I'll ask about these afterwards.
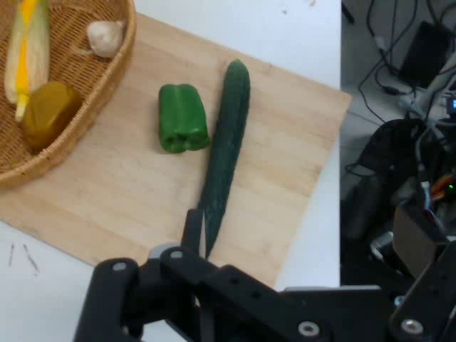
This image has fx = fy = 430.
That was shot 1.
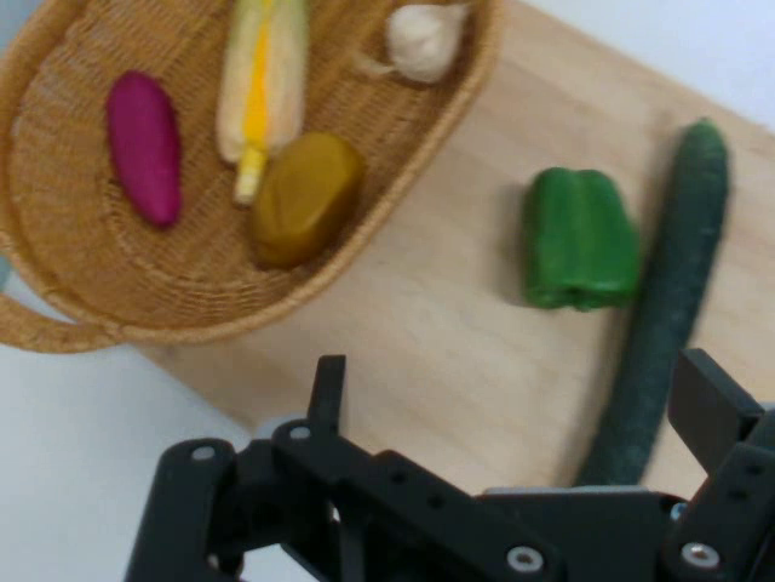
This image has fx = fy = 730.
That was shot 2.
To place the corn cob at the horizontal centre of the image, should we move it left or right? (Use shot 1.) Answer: Right.
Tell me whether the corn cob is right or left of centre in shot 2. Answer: Left.
